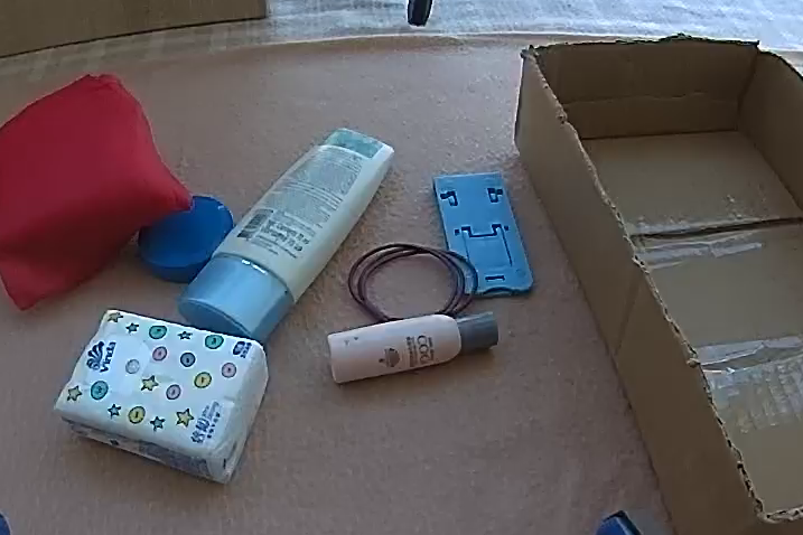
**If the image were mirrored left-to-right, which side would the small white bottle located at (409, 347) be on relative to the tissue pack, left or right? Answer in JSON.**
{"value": "left"}

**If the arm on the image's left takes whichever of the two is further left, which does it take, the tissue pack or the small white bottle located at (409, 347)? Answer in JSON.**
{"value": "the tissue pack"}

